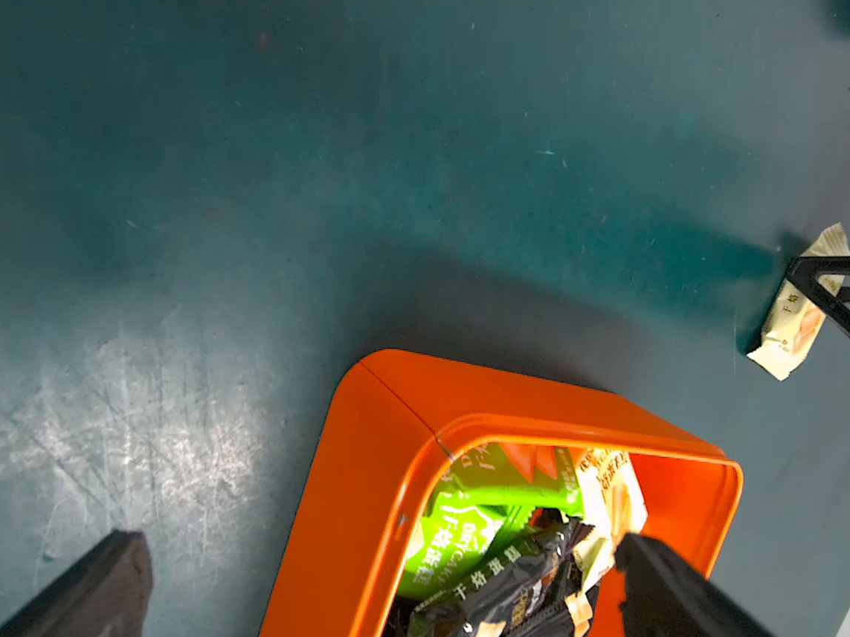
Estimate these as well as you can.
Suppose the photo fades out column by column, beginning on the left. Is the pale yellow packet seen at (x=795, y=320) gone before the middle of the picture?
No

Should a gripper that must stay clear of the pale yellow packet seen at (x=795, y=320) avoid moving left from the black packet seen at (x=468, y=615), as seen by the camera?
No

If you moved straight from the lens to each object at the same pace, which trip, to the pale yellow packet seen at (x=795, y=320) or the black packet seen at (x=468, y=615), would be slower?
The pale yellow packet

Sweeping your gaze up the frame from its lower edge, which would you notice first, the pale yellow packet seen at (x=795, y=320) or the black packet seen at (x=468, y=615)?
The black packet

